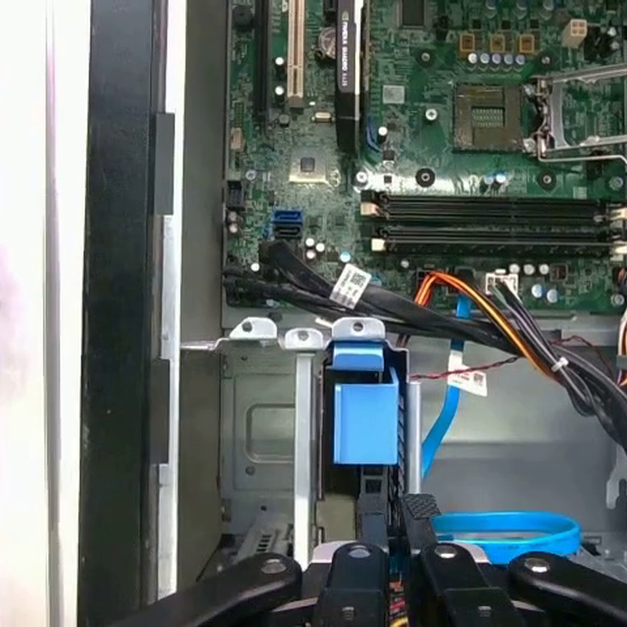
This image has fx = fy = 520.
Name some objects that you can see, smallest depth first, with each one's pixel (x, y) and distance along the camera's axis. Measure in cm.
blue plastic latch: [369, 357]; 16.5 cm
blue plastic latch: [366, 416]; 16.9 cm
blue plastic latch: [503, 537]; 19.5 cm
blue cable coil: [435, 436]; 25.9 cm
yellow cable: [478, 298]; 26.5 cm
green motherboard: [387, 139]; 31.3 cm

